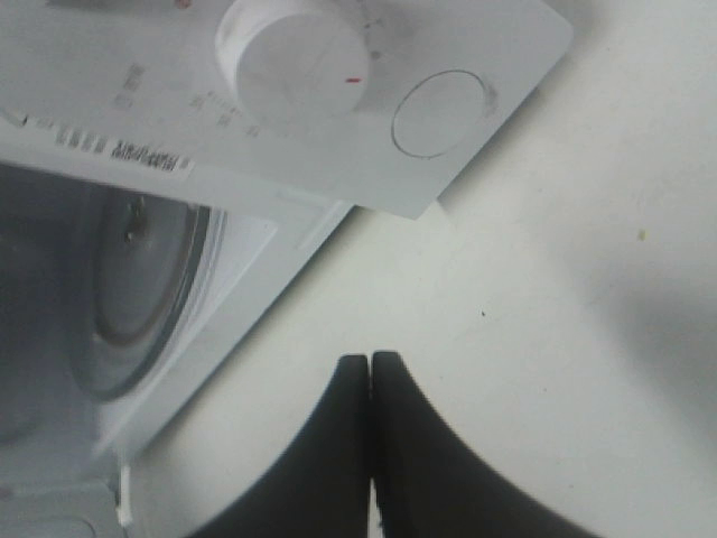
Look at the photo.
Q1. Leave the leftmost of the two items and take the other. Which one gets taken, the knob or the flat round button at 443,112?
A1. the flat round button

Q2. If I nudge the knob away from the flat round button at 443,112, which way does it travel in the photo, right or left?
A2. left

